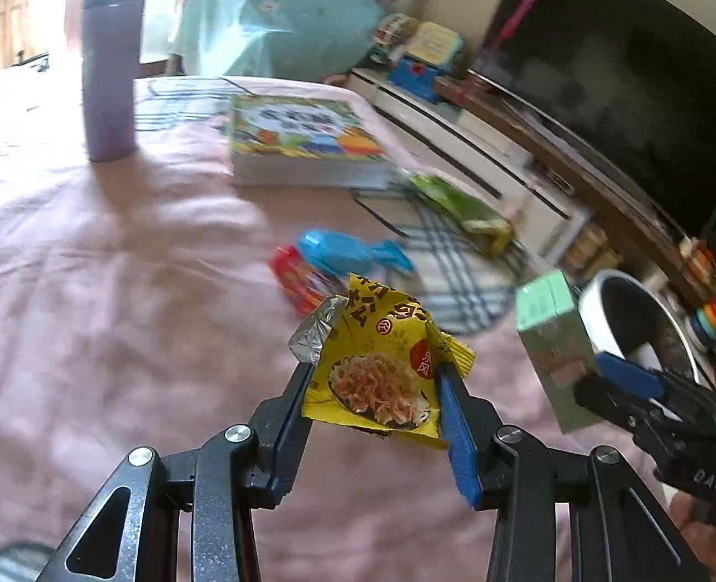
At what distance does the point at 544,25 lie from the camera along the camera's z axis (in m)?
0.84

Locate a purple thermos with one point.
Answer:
(110,76)

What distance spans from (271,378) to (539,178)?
1.17 metres

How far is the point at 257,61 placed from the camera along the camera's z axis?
1113mm

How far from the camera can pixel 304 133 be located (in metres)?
0.32

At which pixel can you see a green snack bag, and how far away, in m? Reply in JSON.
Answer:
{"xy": [460, 208], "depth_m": 0.311}

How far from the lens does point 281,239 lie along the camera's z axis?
0.25 meters

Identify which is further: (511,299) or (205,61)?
(205,61)

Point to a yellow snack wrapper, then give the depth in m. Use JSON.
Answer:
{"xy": [383, 363], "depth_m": 0.105}

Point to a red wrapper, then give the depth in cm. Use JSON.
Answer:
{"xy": [301, 280], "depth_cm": 20.3}

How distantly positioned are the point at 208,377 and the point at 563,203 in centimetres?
114.1

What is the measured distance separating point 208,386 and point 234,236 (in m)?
0.12

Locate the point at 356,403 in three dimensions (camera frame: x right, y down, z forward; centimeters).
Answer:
(-0.1, 3.4, 9.9)

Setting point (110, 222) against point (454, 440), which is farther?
point (110, 222)

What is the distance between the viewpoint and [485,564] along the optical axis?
0.13m

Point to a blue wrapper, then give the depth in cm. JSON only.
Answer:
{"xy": [345, 253], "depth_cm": 20.4}

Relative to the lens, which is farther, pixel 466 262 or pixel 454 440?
pixel 466 262

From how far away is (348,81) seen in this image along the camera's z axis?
4.594 feet

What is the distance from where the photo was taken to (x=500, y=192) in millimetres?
1081

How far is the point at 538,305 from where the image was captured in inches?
6.04

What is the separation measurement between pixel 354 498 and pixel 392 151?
369mm

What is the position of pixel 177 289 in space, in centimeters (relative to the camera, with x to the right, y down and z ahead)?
(-11.5, 0.0, 19.7)

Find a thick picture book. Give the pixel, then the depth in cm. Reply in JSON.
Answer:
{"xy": [301, 142], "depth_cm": 29.9}
